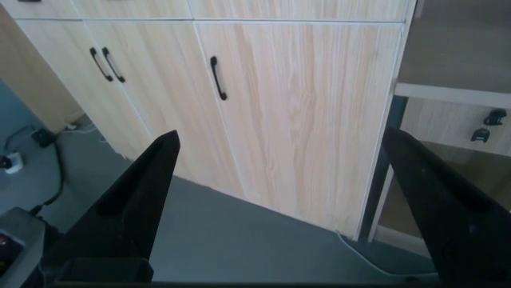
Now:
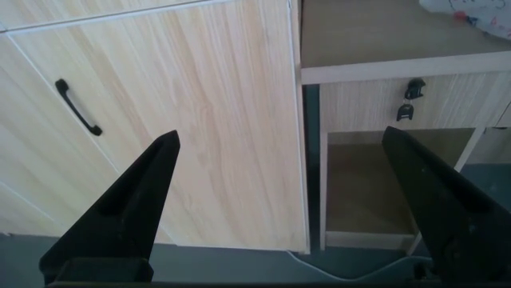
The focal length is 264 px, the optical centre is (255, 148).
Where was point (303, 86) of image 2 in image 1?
[395, 96]
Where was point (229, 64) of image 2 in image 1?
[340, 68]
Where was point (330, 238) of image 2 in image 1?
[379, 233]
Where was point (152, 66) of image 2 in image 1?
[282, 59]
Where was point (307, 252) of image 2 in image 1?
[355, 239]
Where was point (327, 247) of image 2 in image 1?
[374, 240]
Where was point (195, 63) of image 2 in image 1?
[314, 63]
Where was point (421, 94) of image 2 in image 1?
[501, 123]
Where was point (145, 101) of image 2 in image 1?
[267, 83]
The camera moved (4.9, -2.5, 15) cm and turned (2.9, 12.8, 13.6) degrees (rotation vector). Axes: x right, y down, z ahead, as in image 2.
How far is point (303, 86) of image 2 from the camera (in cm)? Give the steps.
Match in image 1: (395, 96)
Lens distortion: small
Without the rotation = (395, 96) rotated by (-2.9, -12.8, -13.6) degrees = (313, 91)
Parallax in x = 313 - 303 = 10 px
Pixels from centre = 313 - 255 = 58 px
Depth = (focal length * move right - pixels from centre * move ahead) / parallax = (264 * 4.9 - 58 * 15) / 10 = (1293.6 - 870) / 10 = 423.6 / 10 = 42.4 cm
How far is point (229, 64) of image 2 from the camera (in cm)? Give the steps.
Match in image 1: (340, 68)
Lens distortion: small
Without the rotation = (340, 68) rotated by (-2.9, -12.8, -13.6) degrees = (260, 75)
Parallax in x = 260 - 229 = 31 px
Pixels from centre = 260 - 255 = 5 px
Depth = (focal length * move right - pixels from centre * move ahead) / parallax = (264 * 4.9 - 5 * 15) / 31 = (1293.6 - 75) / 31 = 1218.6 / 31 = 39.3 cm
